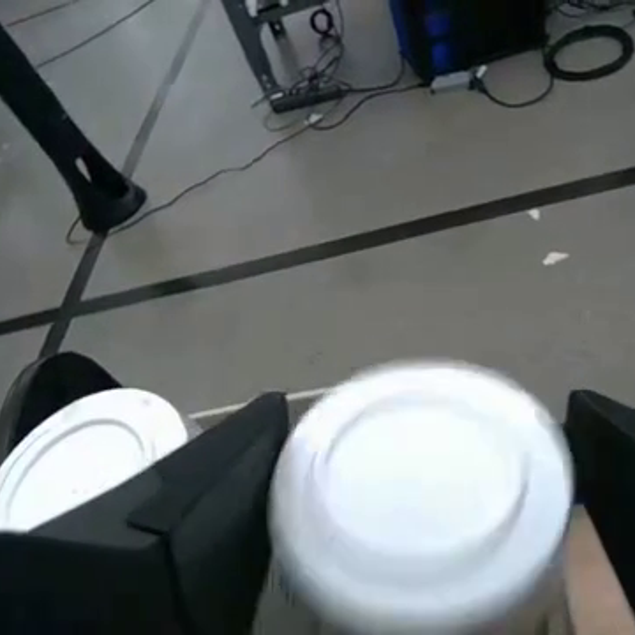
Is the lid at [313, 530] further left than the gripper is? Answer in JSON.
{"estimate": true}

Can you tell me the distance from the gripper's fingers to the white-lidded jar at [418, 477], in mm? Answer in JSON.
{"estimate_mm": 21}

